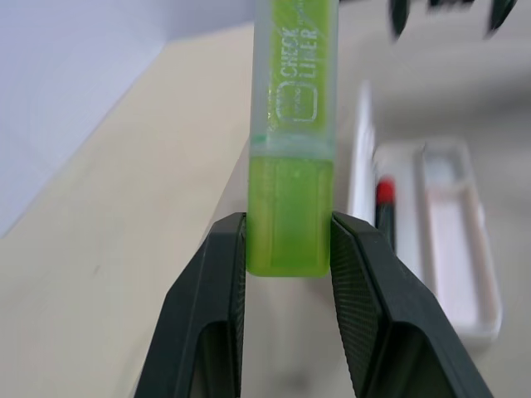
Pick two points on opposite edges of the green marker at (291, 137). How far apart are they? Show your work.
True span ≈ 2.4 cm
Edges: (250, 136), (335, 139)
Span in pixels = √((335 - 250)² + (139 - 136)²) = 85 px
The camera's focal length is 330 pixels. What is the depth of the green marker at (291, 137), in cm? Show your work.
Depth = focal length × true span / span in pixels = 330 × 2.4 / 85 = 9.3 cm
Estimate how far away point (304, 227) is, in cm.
9.1
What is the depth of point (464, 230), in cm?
27.3
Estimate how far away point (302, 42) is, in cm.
9.2
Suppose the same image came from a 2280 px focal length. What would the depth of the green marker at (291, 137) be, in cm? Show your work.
Depth = focal length × true span / span in pixels = 2280 × 2.4 / 85 = 64.4 cm
